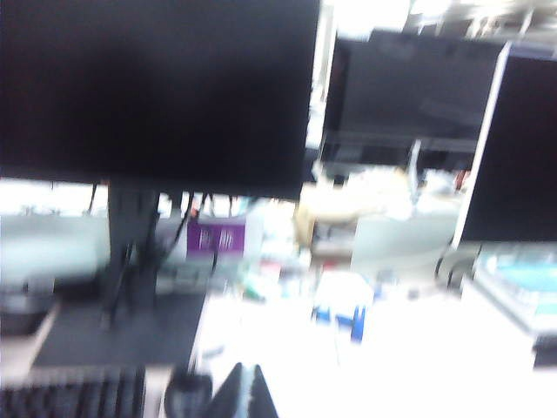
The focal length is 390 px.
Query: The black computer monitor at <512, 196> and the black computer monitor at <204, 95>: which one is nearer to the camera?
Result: black computer monitor at <204, 95>
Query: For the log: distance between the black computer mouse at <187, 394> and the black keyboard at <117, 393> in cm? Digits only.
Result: 8.6
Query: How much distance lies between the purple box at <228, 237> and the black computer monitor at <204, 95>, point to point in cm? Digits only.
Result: 32.7
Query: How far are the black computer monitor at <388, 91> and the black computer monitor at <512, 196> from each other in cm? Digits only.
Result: 37.6
